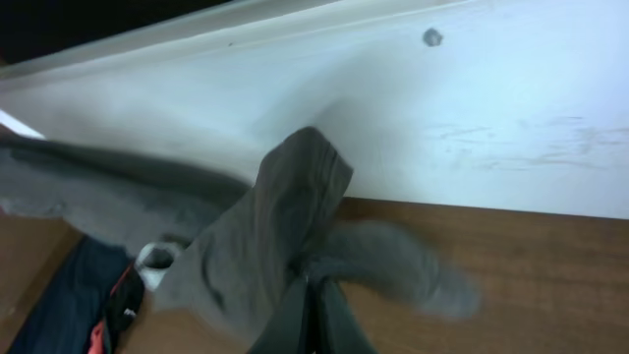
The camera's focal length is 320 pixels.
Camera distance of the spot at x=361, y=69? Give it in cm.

36.8 centimetres

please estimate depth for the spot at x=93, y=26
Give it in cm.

50.3 centimetres

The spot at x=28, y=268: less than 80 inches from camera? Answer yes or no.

yes

